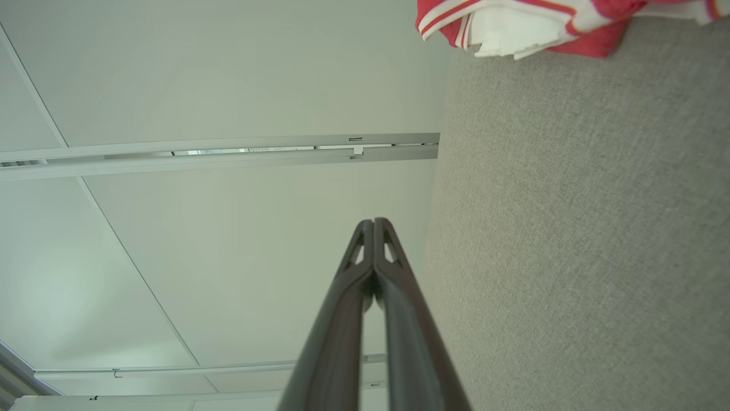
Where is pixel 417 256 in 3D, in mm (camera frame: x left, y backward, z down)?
(-179, -966, 178)

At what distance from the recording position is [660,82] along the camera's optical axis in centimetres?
11.3

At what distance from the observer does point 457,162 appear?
0.339 metres

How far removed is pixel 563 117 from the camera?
167 millimetres

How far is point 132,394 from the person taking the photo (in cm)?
125.3

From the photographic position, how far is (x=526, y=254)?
20.7 centimetres

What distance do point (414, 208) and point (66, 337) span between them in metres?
1.386

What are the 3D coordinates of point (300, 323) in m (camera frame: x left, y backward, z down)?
(0.250, -1.085, 0.459)

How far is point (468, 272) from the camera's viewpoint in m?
0.309

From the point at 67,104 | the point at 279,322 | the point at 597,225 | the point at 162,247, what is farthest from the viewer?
the point at 279,322

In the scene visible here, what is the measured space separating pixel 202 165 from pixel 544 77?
29.47 inches

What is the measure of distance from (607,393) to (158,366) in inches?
60.08

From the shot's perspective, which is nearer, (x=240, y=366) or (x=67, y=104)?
(x=67, y=104)

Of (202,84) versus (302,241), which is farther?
(302,241)

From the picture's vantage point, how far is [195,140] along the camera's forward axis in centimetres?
69.1

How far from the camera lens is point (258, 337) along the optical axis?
1101 mm

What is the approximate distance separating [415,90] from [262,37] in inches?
14.41

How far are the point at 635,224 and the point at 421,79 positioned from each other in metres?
0.634

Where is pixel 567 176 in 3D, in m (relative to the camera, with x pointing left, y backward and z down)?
(-0.121, -0.167, -0.017)

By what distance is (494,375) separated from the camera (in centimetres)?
26.2

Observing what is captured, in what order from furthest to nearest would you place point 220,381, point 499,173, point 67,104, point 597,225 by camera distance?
1. point 220,381
2. point 67,104
3. point 499,173
4. point 597,225

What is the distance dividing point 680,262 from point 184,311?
1217 mm

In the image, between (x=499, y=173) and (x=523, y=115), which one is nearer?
(x=523, y=115)
